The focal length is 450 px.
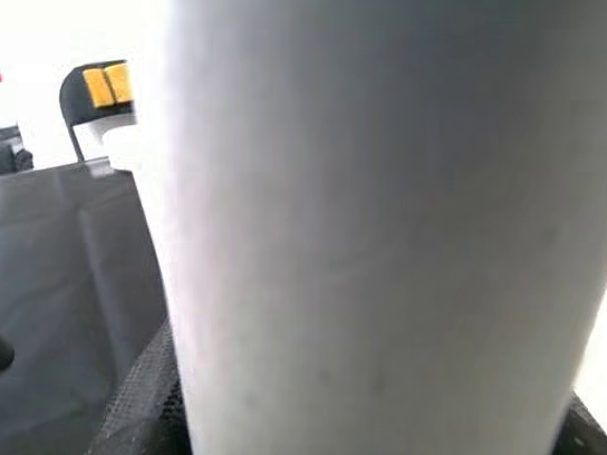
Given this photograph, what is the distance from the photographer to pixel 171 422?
65 mm

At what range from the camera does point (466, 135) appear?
4.3cm

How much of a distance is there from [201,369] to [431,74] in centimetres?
4.6

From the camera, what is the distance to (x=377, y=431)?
2.25 inches

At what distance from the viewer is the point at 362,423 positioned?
0.057m

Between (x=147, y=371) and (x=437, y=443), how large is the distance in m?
0.042

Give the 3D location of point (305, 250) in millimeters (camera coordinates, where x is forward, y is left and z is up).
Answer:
(49, 0, -2)

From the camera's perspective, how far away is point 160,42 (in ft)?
0.148

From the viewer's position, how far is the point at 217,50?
4.3 cm

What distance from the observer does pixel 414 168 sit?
1.75 inches

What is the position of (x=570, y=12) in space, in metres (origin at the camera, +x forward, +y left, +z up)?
(0.041, -0.024, 0.019)

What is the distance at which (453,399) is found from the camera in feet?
0.183

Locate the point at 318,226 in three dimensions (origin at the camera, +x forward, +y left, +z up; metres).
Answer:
(0.047, -0.002, 0.000)

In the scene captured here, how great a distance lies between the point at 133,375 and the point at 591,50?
0.233ft

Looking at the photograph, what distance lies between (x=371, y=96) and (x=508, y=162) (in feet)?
0.050

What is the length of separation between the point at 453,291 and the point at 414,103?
0.83 inches

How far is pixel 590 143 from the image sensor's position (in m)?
0.046
